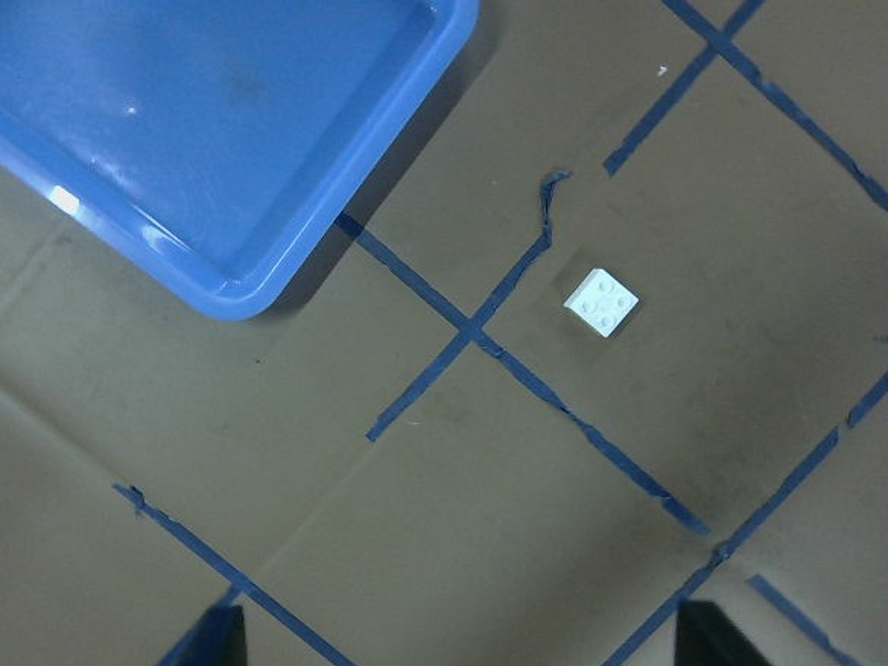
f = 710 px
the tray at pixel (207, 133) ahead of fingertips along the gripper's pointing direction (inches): 12.4
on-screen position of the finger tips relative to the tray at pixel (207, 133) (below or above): below
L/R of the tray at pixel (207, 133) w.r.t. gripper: left
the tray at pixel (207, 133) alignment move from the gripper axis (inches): 5.5 to the left, then 6.8 up
